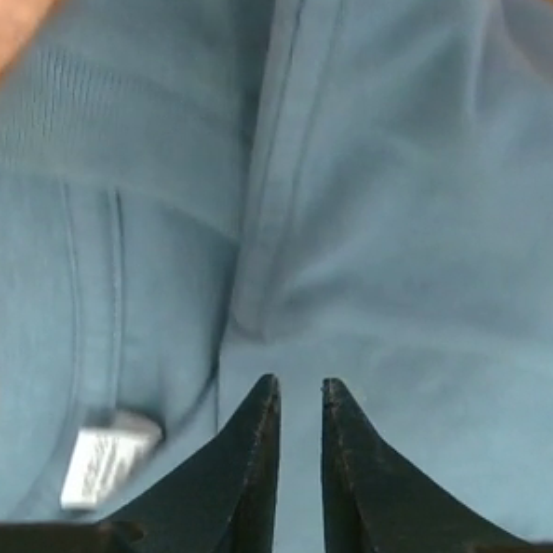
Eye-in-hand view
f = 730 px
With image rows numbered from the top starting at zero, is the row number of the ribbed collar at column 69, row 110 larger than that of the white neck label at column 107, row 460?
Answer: no
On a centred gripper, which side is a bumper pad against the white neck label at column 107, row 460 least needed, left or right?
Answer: right
